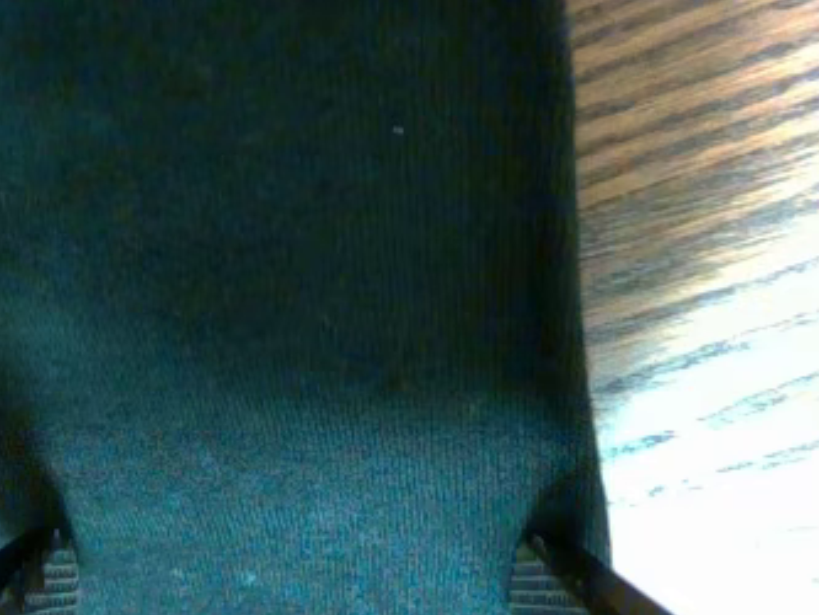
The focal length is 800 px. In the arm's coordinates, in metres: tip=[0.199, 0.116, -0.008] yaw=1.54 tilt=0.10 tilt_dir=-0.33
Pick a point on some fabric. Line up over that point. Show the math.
Fabric: pixel (45, 185)
Where the gripper would land: (291, 572)
Error right in the image ~ -0.022 m
Error up in the image ~ 0.048 m
Image right, in the arm's axes = (cos(yaw), sin(yaw)) = (cos(1.54), sin(1.54)) = (0.031, 1.000)
Image up, in the arm's axes = (-sin(yaw), cos(yaw)) = (-1.000, 0.031)
Move = error right * image right + error up * image up = -0.022 * (0.031, 1.000) + 0.048 * (-1.000, 0.031) = (-0.049, -0.021) m
Target = tip + move = (0.199, 0.116) + (-0.049, -0.021) = (0.150, 0.095) m
Length of the move = sqrt((-0.049)**2 + (-0.021)**2) = 0.053 m
Already lined up (within 0.02 m)? 0.053 >= 0.02, so no
